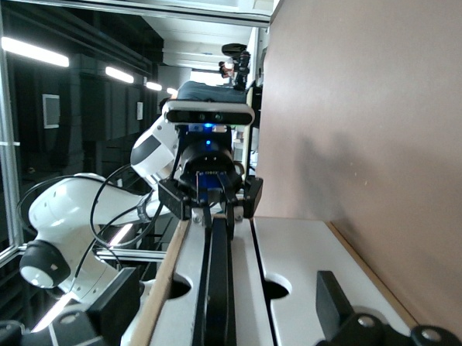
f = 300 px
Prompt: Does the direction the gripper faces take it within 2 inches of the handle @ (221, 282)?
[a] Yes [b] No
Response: a

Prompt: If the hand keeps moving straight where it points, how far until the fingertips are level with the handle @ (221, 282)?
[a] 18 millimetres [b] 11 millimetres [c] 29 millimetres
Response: c

